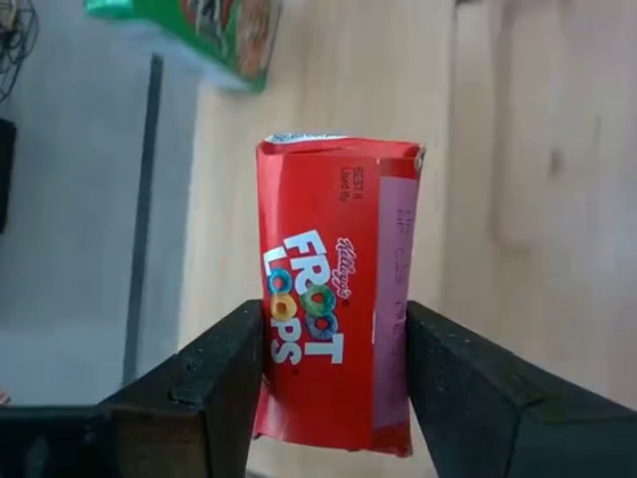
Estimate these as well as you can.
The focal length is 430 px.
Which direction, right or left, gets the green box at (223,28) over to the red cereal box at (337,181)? Right.
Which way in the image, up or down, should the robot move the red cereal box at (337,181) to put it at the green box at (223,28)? Up.
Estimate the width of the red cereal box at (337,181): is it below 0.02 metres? Nope.
